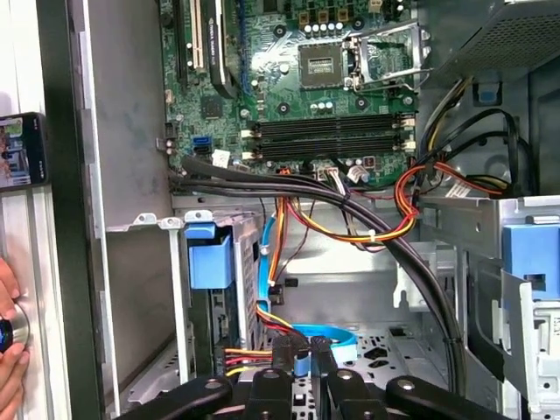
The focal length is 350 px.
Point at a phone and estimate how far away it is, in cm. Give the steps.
Location: (22, 130)
Edges: (24, 114), (24, 188)
Apparent size = 188 - 114 = 74 px
True size ~ 8.0 cm
Depth = focal length * true size / apparent size = 350 * 8.0 / 74 = 37.8 cm
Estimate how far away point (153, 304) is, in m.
0.310
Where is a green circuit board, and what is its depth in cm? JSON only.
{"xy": [269, 43], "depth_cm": 33.8}
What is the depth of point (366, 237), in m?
0.254
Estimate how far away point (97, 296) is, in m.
0.205
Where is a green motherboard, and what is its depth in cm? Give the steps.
Location: (284, 104)
Edges: (165, 94), (413, 94)
Apparent size = 413 - 165 = 248 px
True size ~ 24.1 cm
Depth = focal length * true size / apparent size = 350 * 24.1 / 248 = 34.0 cm
